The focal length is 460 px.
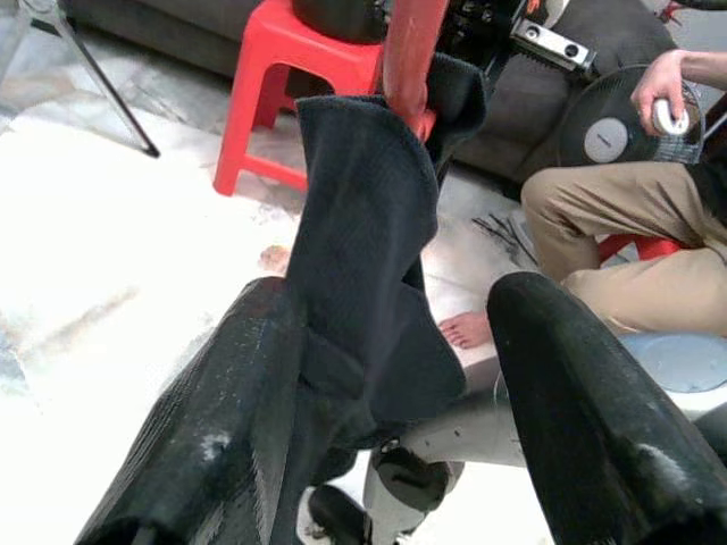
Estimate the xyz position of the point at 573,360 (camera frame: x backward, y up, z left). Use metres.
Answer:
(-0.069, -0.013, -0.031)

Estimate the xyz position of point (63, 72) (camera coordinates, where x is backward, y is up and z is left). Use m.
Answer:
(-1.295, 0.569, 0.873)

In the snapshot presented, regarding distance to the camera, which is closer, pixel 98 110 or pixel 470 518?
pixel 470 518

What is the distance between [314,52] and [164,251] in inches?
21.31

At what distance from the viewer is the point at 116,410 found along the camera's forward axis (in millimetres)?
801

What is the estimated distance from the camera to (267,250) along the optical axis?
3.673 feet

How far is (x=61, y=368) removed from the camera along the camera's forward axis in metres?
0.815

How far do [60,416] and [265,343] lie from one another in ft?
2.948

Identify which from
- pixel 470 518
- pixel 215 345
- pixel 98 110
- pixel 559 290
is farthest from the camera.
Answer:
pixel 98 110

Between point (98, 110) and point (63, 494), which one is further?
point (98, 110)

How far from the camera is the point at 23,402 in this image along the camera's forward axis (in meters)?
0.766

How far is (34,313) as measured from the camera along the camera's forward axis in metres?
0.859

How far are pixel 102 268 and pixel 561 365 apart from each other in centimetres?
106.5

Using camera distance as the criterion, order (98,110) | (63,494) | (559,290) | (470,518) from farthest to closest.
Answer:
(98,110) > (470,518) > (63,494) > (559,290)

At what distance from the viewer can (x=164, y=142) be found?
1237 millimetres

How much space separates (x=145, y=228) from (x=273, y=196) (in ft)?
1.095

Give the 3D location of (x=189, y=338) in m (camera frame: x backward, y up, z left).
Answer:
(-0.921, -0.136, 0.364)

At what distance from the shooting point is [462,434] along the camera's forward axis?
1.267 ft

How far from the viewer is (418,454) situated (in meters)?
0.449

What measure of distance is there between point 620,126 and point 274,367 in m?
1.332

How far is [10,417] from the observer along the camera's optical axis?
74.9cm

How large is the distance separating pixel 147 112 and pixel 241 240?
1.714 feet

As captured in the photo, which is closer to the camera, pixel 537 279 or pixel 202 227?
pixel 537 279
